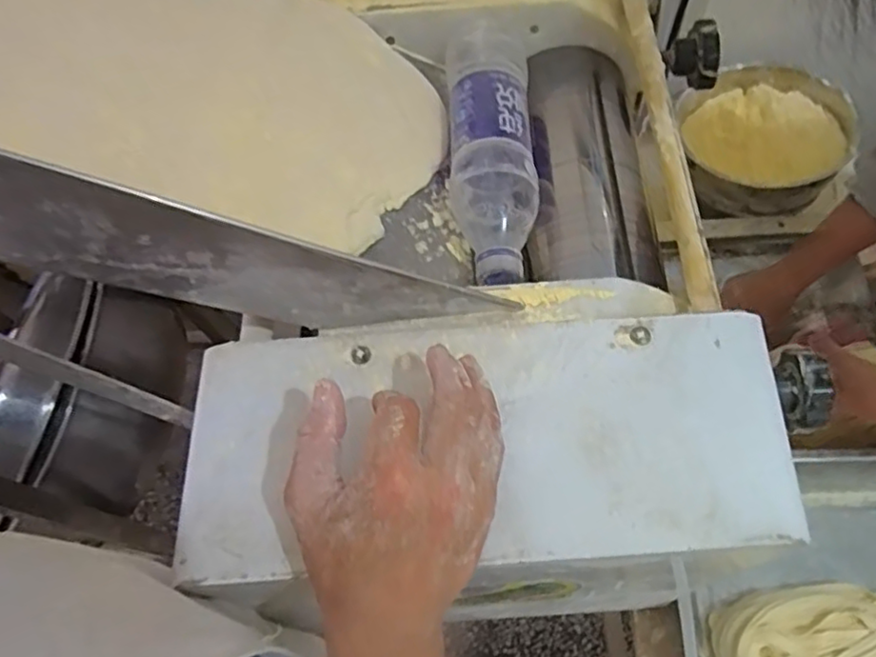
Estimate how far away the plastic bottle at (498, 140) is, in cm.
49.3
